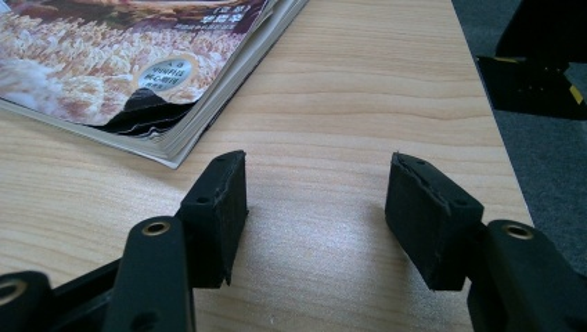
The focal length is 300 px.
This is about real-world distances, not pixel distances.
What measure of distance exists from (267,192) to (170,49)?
0.282ft

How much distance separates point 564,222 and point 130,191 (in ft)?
3.324

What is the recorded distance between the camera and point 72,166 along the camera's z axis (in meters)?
0.117

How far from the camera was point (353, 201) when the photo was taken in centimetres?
11.0

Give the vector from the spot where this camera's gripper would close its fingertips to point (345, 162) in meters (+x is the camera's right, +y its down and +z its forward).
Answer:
(0.012, -0.008, 0.008)

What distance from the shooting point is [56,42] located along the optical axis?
150mm

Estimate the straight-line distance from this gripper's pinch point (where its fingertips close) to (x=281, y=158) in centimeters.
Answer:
1.8

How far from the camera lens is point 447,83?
0.490ft

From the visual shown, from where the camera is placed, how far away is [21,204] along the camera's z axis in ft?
0.353

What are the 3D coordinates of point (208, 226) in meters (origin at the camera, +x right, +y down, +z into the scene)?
(-0.019, 0.014, 0.067)

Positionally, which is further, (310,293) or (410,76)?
(410,76)

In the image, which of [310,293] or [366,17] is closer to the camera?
[310,293]

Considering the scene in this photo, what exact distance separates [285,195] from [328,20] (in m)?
0.125

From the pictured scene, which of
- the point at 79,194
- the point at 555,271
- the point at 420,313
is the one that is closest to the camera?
the point at 555,271

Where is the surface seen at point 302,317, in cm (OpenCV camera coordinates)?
(0.3, 4.5, 8.8)

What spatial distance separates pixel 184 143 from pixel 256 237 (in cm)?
4.8

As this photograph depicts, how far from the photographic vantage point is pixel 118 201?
0.109m

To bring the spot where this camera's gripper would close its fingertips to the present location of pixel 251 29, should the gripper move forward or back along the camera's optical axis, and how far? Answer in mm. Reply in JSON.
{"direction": "forward", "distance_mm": 28}

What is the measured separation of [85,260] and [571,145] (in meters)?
1.229

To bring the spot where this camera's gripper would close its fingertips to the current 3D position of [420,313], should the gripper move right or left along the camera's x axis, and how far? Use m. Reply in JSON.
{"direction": "right", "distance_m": 0.029}

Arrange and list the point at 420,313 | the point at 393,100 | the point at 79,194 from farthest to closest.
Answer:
the point at 393,100, the point at 79,194, the point at 420,313

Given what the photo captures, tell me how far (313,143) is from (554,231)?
0.923m

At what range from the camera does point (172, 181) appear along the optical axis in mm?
114

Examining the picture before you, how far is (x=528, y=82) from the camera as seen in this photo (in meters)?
1.040

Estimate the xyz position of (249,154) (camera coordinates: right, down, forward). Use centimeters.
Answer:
(-1.7, -0.5, 12.2)

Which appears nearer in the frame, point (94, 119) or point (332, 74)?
point (94, 119)

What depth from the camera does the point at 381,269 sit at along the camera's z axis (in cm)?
9.6
